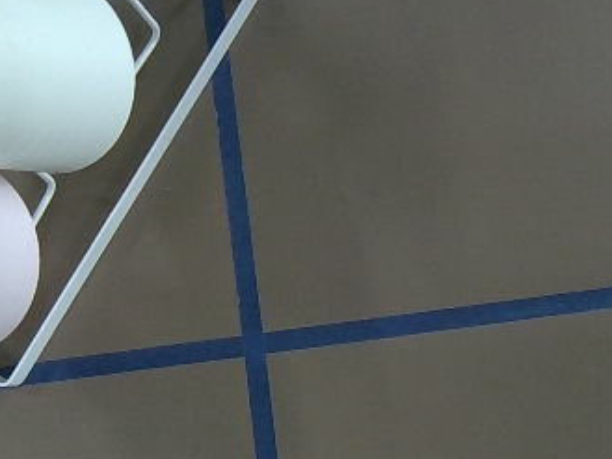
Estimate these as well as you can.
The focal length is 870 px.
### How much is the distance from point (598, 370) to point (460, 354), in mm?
Around 64 millimeters.

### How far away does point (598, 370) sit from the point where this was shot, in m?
About 0.386 meters.

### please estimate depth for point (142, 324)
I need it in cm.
The camera is 41.0 centimeters from point (142, 324).

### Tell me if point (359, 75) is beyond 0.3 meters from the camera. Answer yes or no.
yes

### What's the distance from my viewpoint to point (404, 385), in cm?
39.4 centimeters from the camera.

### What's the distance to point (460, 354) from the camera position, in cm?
It's roughly 39.3 centimeters from the lens.

